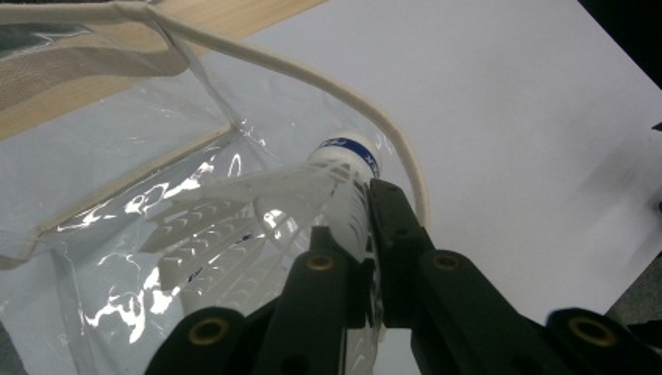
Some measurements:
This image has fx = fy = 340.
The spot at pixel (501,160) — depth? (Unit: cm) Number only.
41.5
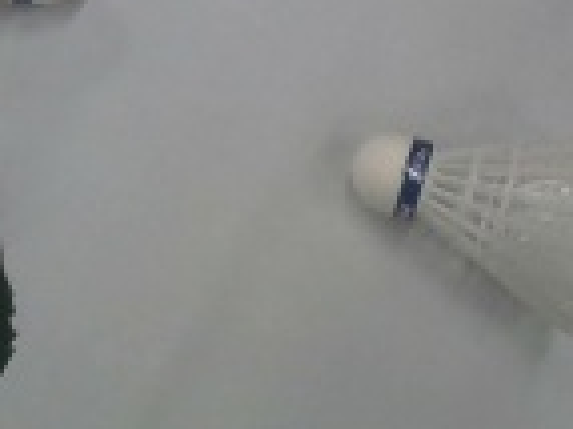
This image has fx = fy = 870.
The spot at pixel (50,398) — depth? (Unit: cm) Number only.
24.9
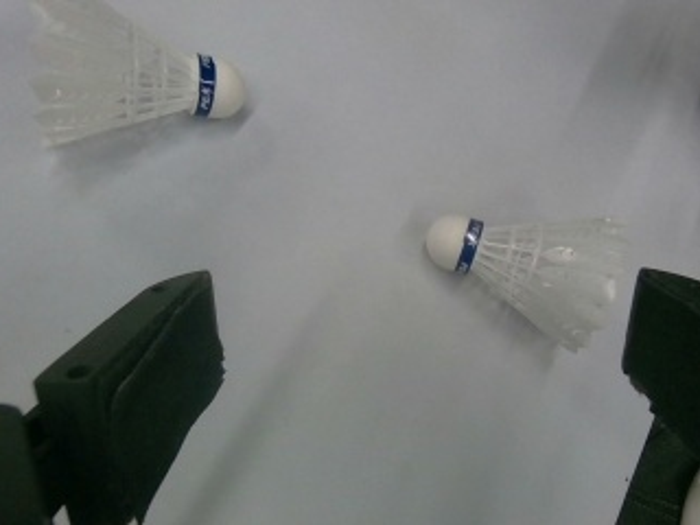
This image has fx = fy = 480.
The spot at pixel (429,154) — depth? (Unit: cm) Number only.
24.6
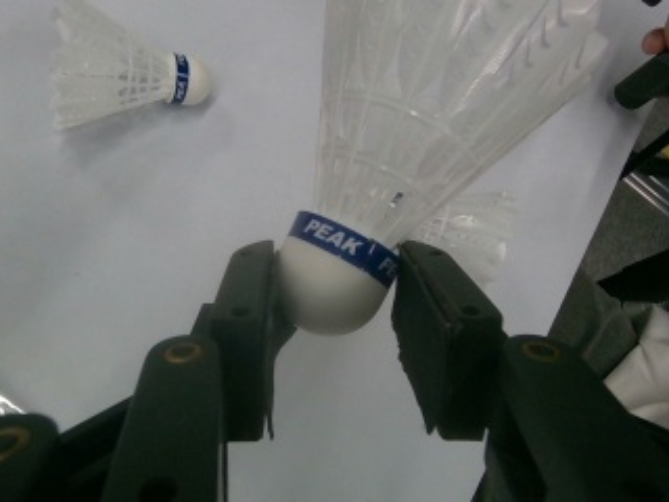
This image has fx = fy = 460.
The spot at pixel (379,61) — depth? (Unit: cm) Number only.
9.3
